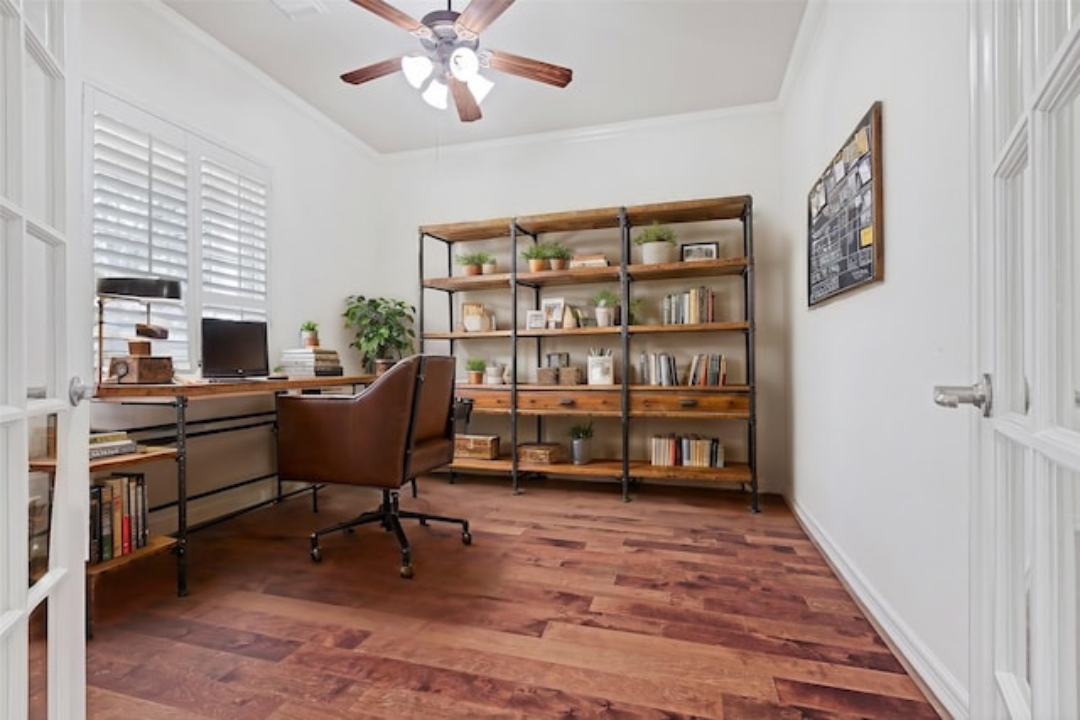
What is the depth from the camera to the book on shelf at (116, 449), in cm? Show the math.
Edges: (89, 453), (137, 444)
Physical size across the view ≈ 17.5 cm
Size in pixels = √((137 − 89)² + (453 − 444)²) = 49 px
Focal length ≈ 510 px
Distance from the camera = focal length × physical size / size in pixels = 510 × 17.5 / 49 = 182.1 cm
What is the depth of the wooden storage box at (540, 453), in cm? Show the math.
Edges: (518, 453), (568, 453)
Physical size across the view ≈ 33.8 cm
Size in pixels = 568 − 518 = 50 px
Distance from the camera = focal length × physical size / size in pixels = 510 × 33.8 / 50 = 344.8 cm
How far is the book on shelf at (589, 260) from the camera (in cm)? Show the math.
Edges: (569, 262), (608, 260)
Physical size across the view ≈ 26.5 cm
Size in pixels = √((608 − 569)² + (262 − 260)²) = 39 px
Distance from the camera = focal length × physical size / size in pixels = 510 × 26.5 / 39 = 346.5 cm
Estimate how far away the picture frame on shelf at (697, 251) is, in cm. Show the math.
Edges: (680, 252), (720, 250)
Physical size across the view ≈ 26.3 cm
Size in pixels = √((720 − 680)² + (252 − 250)²) = 40 px
Distance from the camera = focal length × physical size / size in pixels = 510 × 26.3 / 40 = 335.3 cm
